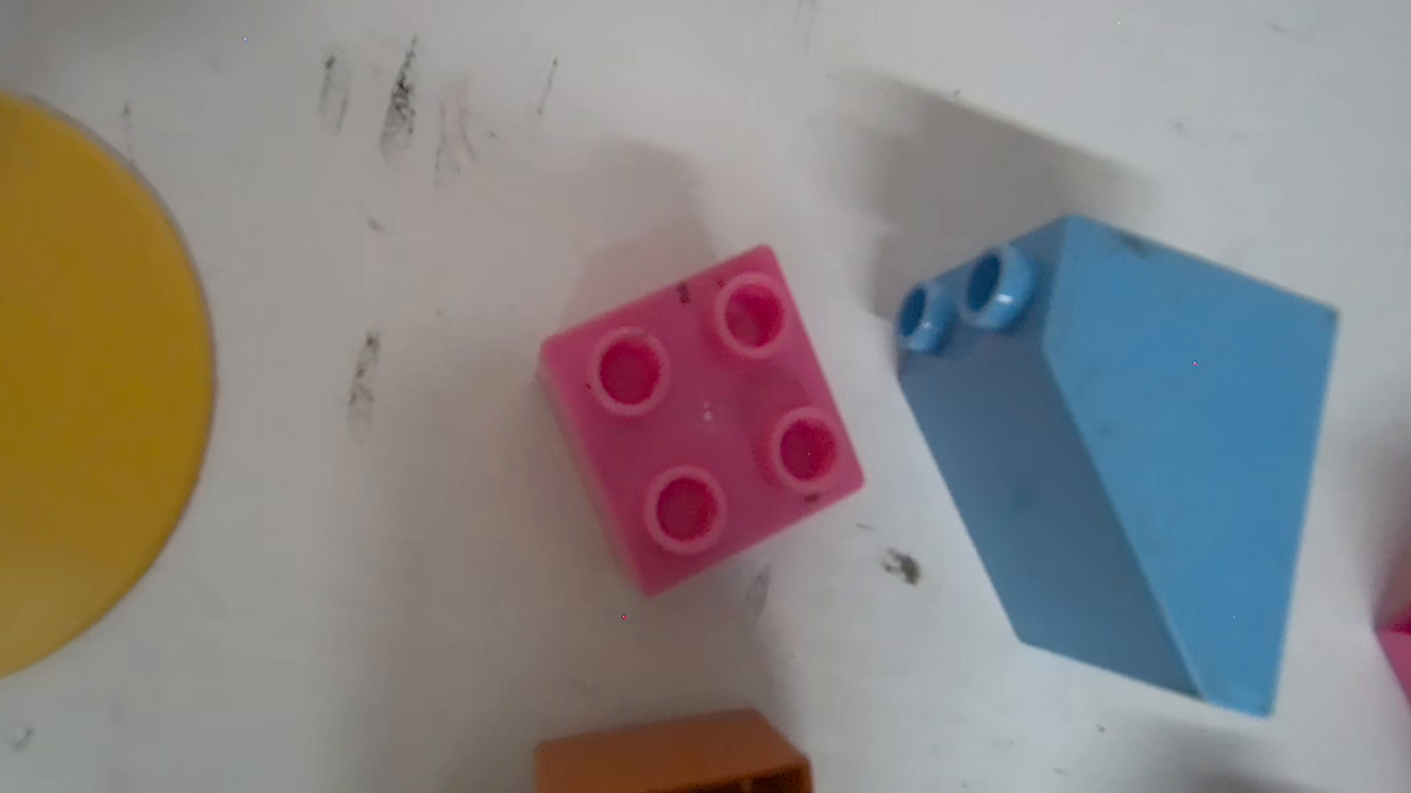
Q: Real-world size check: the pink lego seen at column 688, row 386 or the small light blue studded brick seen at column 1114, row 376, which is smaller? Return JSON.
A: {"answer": "pink lego"}
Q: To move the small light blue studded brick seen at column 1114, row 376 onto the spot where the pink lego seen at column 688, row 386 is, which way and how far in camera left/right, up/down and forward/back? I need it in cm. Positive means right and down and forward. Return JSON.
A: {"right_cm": -5.0, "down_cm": 0.1, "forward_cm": 0.4}
